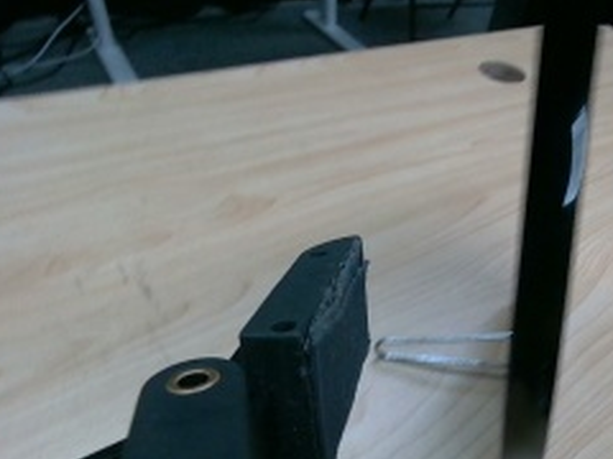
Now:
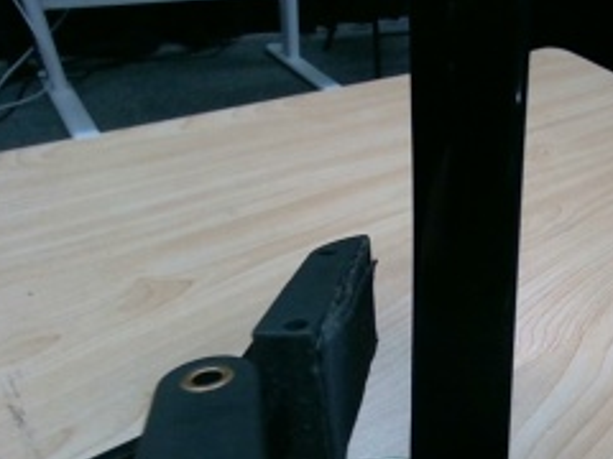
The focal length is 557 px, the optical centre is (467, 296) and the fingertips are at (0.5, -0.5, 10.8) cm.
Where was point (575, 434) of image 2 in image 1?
[597, 340]
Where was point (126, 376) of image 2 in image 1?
[227, 267]
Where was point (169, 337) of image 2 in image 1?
[259, 242]
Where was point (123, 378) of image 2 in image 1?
[225, 269]
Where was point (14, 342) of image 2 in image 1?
[138, 236]
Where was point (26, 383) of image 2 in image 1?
[150, 266]
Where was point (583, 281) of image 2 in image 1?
[608, 224]
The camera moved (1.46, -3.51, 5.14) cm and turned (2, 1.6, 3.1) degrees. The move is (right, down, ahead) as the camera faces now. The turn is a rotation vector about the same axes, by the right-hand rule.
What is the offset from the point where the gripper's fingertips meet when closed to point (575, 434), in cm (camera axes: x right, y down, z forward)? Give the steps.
Same point in image 1: (597, 340)
Lens distortion: small
Corrected for the turn = (597, 340) rotated by (-2, -1.6, -3.1) degrees = (584, 353)
Parallax in y = 353 - 434 = -81 px
Pixels from centre = 353 - 296 = 57 px
Depth = (focal length * move down - pixels from centre * move ahead) / parallax = (557 * (-3.51) - 57 * 5.14) / (-81) = (-1955.07 - 292.98) / (-81) = -2248.05 / (-81) = 27.8 cm
Right of the camera = (x - centre x) * depth / focal length = (575 - 467) * 27.8 / 557 = 5.4 cm
Down from the camera = (y - centre y) * depth / focal length = (434 - 296) * 27.8 / 557 = 6.9 cm
From the fingertips = (right, down, depth) - fingertips = (5.4, 6.9, 27.8) - (0.5, -0.5, 10.8) = (4.9, 7.4, 17.0) cm
Between the fingers? no
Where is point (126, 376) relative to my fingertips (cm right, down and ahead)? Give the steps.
Same point in image 1: (227, 267)
Lens distortion: small
Corrected for the turn = (227, 267) rotated by (-2, -1.6, -3.1) degrees = (208, 300)
Parallax in x = 208 - 126 = 82 px
Pixels from centre = 208 - 467 = -259 px
Depth = (focal length * move right - pixels from centre * move ahead) / parallax = (557 * 1.46 - (-259) * 5.14) / 82 = (813.22 - (-1331.26)) / 82 = 2144.48 / 82 = 26.2 cm
Right of the camera = (x - centre x) * depth / focal length = (126 - 467) * 26.2 / 557 = -16.0 cm
Down from the camera = (y - centre y) * depth / focal length = (376 - 296) * 26.2 / 557 = 3.8 cm
From the fingertips = (right, down, depth) - fingertips = (-16.0, 3.8, 26.2) - (0.5, -0.5, 10.8) = (-16.5, 4.3, 15.4) cm
Between the fingers? no
